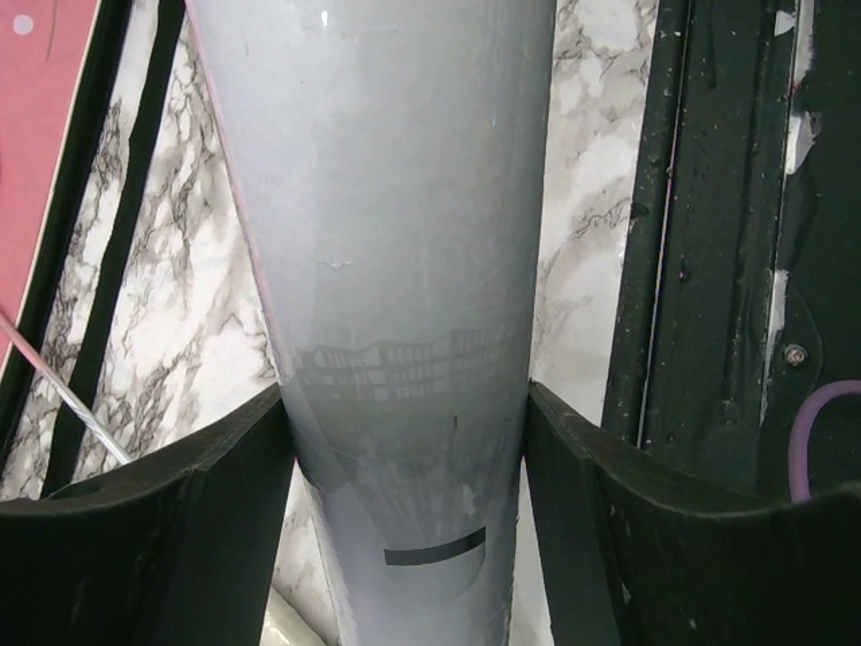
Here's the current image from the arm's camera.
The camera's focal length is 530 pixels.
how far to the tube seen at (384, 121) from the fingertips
8.5 cm away.
